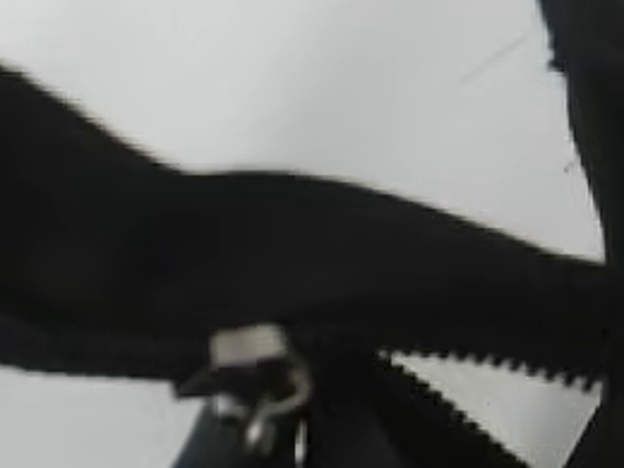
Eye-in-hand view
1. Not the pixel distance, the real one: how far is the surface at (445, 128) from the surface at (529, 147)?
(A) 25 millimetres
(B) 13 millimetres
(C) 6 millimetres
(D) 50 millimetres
A
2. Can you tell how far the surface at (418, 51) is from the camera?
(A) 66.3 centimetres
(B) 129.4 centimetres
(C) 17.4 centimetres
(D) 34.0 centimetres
D
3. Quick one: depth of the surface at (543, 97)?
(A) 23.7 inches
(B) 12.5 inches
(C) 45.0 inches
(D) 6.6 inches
B
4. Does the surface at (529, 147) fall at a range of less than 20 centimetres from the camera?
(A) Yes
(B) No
B
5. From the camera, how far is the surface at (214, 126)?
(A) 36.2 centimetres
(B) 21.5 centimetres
A
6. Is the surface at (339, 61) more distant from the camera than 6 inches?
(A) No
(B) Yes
B
